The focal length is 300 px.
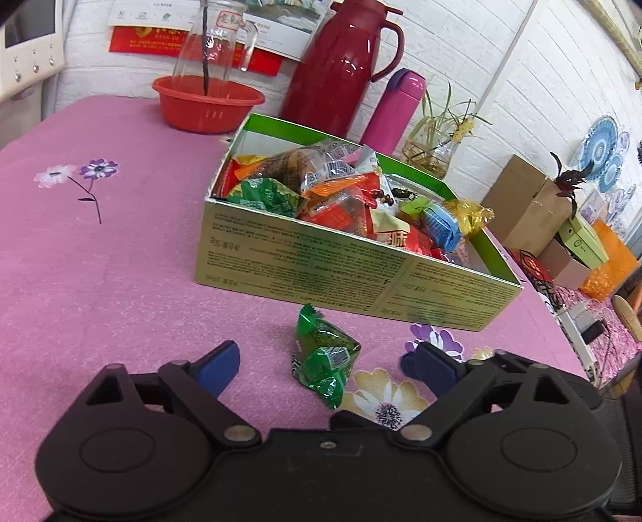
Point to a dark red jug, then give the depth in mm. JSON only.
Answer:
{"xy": [340, 68], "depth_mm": 407}

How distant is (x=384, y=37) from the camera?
1.514 feet

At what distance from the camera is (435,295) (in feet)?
0.76

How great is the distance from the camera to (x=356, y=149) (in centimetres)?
28.7

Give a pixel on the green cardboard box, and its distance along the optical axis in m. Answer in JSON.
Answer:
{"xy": [321, 274], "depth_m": 0.200}

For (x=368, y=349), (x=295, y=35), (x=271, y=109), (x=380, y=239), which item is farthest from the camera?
(x=271, y=109)

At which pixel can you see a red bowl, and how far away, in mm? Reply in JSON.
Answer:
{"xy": [206, 102], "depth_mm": 320}

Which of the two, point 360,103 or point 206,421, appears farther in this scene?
point 360,103

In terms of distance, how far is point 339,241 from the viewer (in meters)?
0.18

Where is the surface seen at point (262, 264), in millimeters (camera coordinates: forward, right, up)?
(188, -42, 7)

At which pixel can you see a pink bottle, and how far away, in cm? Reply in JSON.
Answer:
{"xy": [395, 106], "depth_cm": 43.3}

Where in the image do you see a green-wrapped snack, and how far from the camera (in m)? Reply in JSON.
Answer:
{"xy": [324, 356], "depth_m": 0.154}

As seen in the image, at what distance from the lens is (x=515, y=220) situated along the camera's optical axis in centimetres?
71.9

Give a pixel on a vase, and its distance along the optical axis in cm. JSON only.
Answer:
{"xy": [438, 152], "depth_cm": 55.1}

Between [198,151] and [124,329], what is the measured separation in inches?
10.64

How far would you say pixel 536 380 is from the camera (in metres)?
0.07

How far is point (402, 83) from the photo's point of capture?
40.4 centimetres

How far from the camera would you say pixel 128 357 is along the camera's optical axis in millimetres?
138

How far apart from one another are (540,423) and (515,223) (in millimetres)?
842

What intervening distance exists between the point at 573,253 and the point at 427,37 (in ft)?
2.77

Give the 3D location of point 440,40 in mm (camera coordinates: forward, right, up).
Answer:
(470, 246, 511)

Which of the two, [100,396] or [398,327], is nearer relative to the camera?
[100,396]

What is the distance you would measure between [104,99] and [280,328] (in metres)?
0.58
